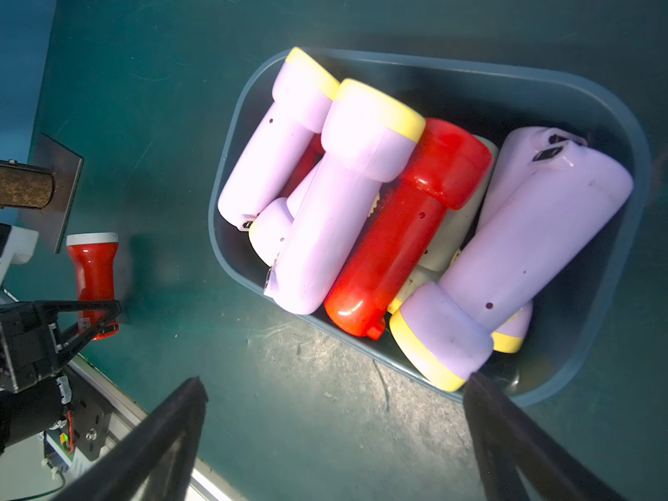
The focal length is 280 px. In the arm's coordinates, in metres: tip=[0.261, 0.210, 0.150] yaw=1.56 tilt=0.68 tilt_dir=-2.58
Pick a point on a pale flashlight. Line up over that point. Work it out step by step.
Pale flashlight: at (456, 229)
Spot straight below the gripper: (384, 349)
Gap right in the image: about 0.041 m
Gap up in the image: about 0.066 m
Image right, in the arm's axes = (cos(yaw), sin(yaw)) = (cos(1.56), sin(1.56)) = (0.011, 1.000)
Image up, in the arm's axes = (-sin(yaw), cos(yaw)) = (-1.000, 0.011)
Move = gap right * image right + gap up * image up = 0.041 * (0.011, 1.000) + 0.066 * (-1.000, 0.011) = (-0.066, 0.042) m
New position = tip + move = (0.261, 0.210) + (-0.066, 0.042) = (0.195, 0.252) m
Length of the move = sqrt((-0.066)^2 + 0.042^2) = 0.078 m
Lined up to begin with (within 0.02 m)? 0.078 >= 0.02, so no
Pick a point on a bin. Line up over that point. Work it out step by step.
Bin: at (643, 173)
Spot straight below the gripper: (384, 349)
Gap right in the image: about 0.116 m
Gap up in the image: about 0.082 m
Image right, in the arm's axes = (cos(yaw), sin(yaw)) = (cos(1.56), sin(1.56)) = (0.011, 1.000)
Image up, in the arm's axes = (-sin(yaw), cos(yaw)) = (-1.000, 0.011)
Move = gap right * image right + gap up * image up = 0.116 * (0.011, 1.000) + 0.082 * (-1.000, 0.011) = (-0.081, 0.117) m
New position = tip + move = (0.261, 0.210) + (-0.081, 0.117) = (0.180, 0.327) m
Length of the move = sqrt((-0.081)^2 + 0.117^2) = 0.142 m
Lined up to begin with (within 0.02 m)? 0.142 >= 0.02, so no
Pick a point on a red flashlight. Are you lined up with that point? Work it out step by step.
Red flashlight: at (406, 234)
Spot straight below the gripper: (384, 349)
Gap right in the image: about 0.014 m
Gap up in the image: about 0.061 m
Image right, in the arm's axes = (cos(yaw), sin(yaw)) = (cos(1.56), sin(1.56)) = (0.011, 1.000)
Image up, in the arm's axes = (-sin(yaw), cos(yaw)) = (-1.000, 0.011)
Move = gap right * image right + gap up * image up = 0.014 * (0.011, 1.000) + 0.061 * (-1.000, 0.011) = (-0.061, 0.015) m
New position = tip + move = (0.261, 0.210) + (-0.061, 0.015) = (0.200, 0.225) m
Length of the move = sqrt((-0.061)^2 + 0.015^2) = 0.063 m
Lined up (within 0.02 m)? 0.063 >= 0.02, so no
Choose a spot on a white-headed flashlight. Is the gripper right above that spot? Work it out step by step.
White-headed flashlight: at (92, 277)
Spot straight below the gripper: (384, 349)
Gap right in the image: about -0.343 m
Gap up in the image: about 0.034 m
Image right, in the arm's axes = (cos(yaw), sin(yaw)) = (cos(1.56), sin(1.56)) = (0.011, 1.000)
Image up, in the arm's axes = (-sin(yaw), cos(yaw)) = (-1.000, 0.011)
Move = gap right * image right + gap up * image up = -0.343 * (0.011, 1.000) + 0.034 * (-1.000, 0.011) = (-0.038, -0.343) m
New position = tip + move = (0.261, 0.210) + (-0.038, -0.343) = (0.223, -0.133) m
Length of the move = sqrt((-0.038)^2 + (-0.343)^2) = 0.345 m
Lined up (within 0.02 m)? 0.345 >= 0.02, so no
